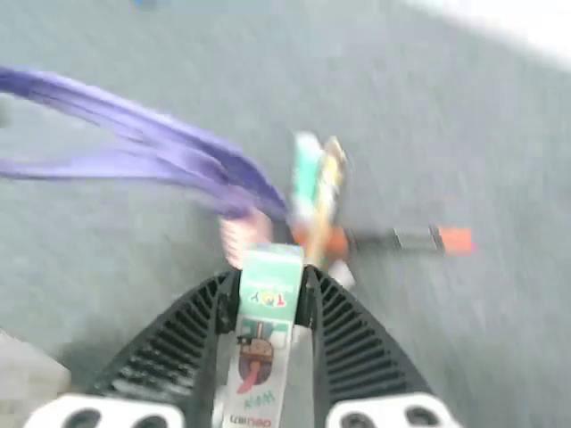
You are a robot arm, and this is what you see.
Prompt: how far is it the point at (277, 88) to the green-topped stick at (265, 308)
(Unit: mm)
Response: 353

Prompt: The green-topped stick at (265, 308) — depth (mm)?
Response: 121

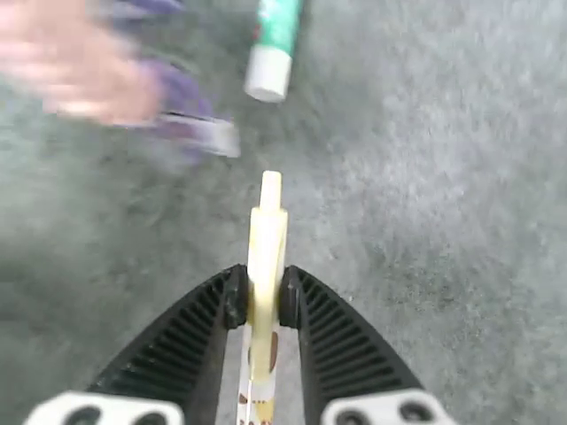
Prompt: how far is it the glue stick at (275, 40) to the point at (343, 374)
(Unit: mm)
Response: 164

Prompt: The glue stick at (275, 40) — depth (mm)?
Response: 198

